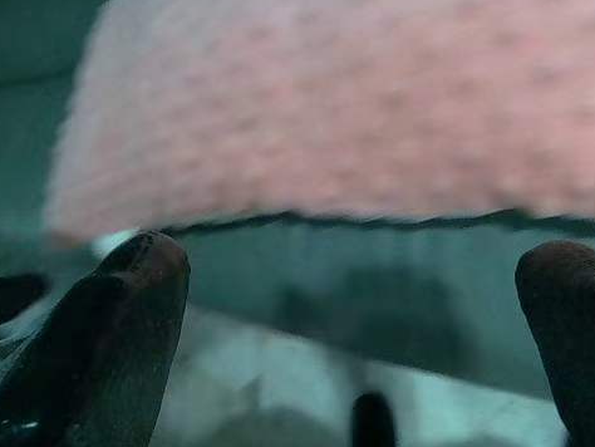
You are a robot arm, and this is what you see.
I want the one farther from the camera, point column 220, row 181 or point column 98, row 175.
point column 98, row 175
How much further from the lens than point column 126, row 263 is point column 250, row 191 in inches?
5.4
What distance is point column 247, row 362 from the camera at in inches?
34.7
Am I right that point column 224, row 347 is closer to the camera than point column 314, row 178, or not? (Y/N)
N
How distant is point column 126, row 263 from point column 247, row 362 in inches?
32.7
Please determine how far apart point column 250, row 191 and point column 224, row 347 are. Measure in inches.
29.2
